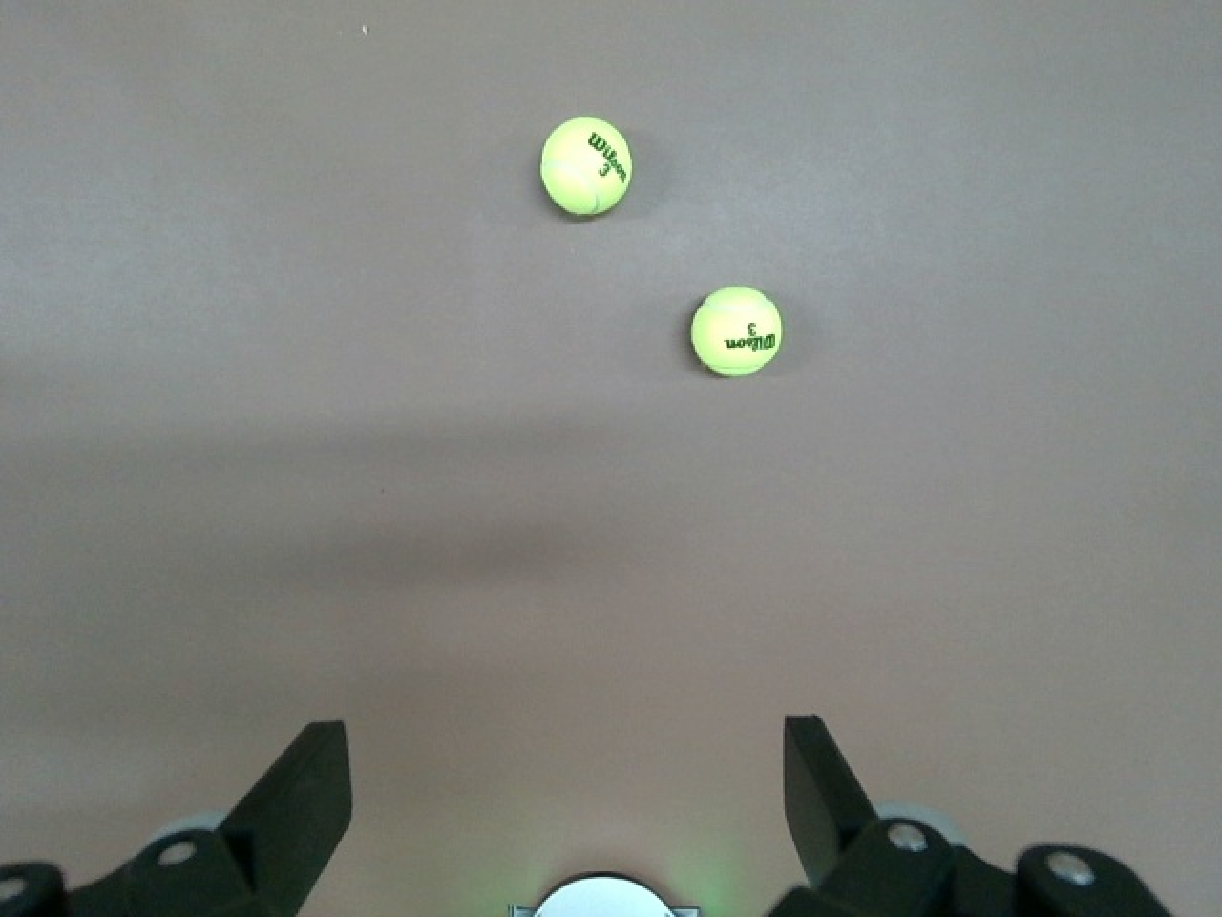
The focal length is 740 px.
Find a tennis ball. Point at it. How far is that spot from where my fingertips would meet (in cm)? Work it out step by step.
Where the fingertips would meet: pixel (566, 730), depth ≈ 16.4 cm
Tennis ball: pixel (587, 161), depth ≈ 52.5 cm
Ahead = object depth - fingertip depth = 52.5 - 16.4 = 36.1 cm
Right of the fingertips ≈ -0.9 cm
Down from the fingertips ≈ -27.3 cm
Total distance = √(ahead² + right² + down²) = √(36.1² + (-0.9)² + (-27.3)²) = 45.3 cm
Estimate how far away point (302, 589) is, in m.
0.662
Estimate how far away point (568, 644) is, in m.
0.668
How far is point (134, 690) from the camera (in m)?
0.687
